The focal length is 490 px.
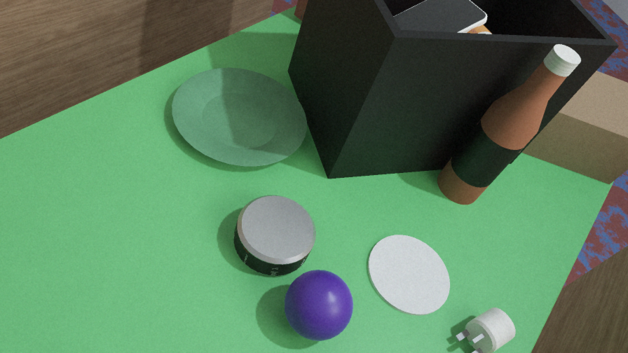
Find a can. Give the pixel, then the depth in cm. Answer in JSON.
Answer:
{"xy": [274, 235], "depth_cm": 50.7}

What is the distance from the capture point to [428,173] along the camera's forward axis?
0.67 meters

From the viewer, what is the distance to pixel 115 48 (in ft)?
3.20

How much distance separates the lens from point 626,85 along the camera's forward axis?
2.569 ft

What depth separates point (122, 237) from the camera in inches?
19.65

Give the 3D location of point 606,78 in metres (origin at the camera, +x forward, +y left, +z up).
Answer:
(0.780, -0.465, 0.155)

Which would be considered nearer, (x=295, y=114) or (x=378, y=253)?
(x=378, y=253)

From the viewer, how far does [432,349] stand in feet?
1.69

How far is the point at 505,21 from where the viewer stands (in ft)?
2.32

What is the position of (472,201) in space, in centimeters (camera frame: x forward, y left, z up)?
(65.3, -21.0, -3.3)

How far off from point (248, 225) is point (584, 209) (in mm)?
506

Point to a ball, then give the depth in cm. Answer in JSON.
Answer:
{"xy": [318, 305], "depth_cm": 44.3}

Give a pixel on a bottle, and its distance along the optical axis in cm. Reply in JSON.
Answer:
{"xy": [504, 129], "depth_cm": 55.1}

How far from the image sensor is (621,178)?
2133 millimetres

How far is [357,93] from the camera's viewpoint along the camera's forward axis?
0.53 m

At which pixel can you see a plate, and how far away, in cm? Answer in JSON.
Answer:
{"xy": [239, 117], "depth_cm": 63.8}

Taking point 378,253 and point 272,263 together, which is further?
point 378,253

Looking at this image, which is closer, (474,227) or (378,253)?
(378,253)

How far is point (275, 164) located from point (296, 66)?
16.2 cm

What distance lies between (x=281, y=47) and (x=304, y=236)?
0.36 metres

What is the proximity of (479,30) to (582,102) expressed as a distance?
0.25 meters
